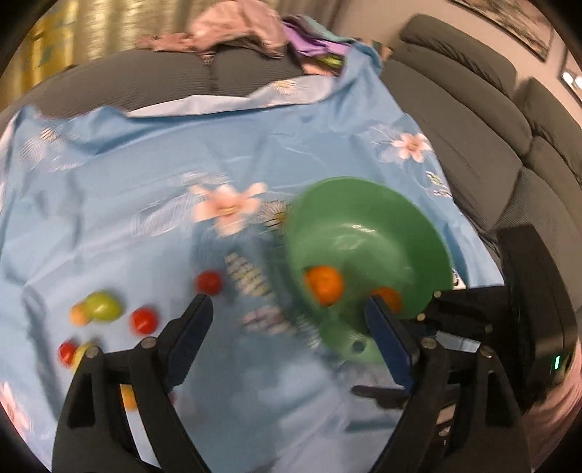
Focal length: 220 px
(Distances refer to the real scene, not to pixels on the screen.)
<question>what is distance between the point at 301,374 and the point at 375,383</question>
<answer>0.09 m</answer>
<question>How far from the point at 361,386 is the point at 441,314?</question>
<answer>0.09 m</answer>
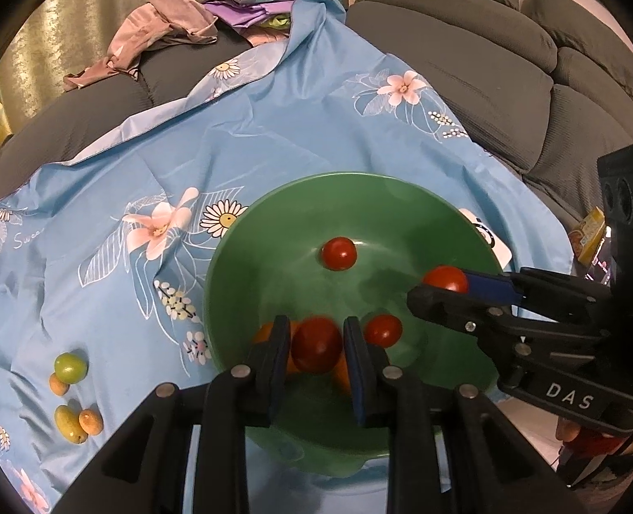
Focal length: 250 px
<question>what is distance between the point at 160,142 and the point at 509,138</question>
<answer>0.78 m</answer>
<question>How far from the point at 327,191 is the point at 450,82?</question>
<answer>0.54 m</answer>
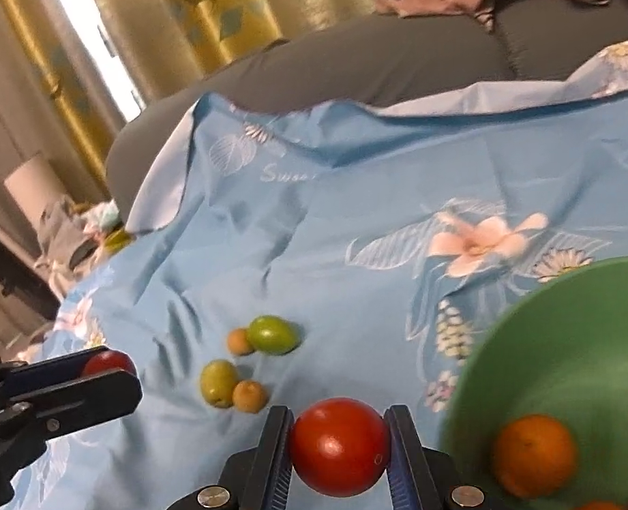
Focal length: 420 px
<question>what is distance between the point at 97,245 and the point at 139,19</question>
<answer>0.64 m</answer>
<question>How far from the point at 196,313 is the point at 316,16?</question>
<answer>0.83 m</answer>
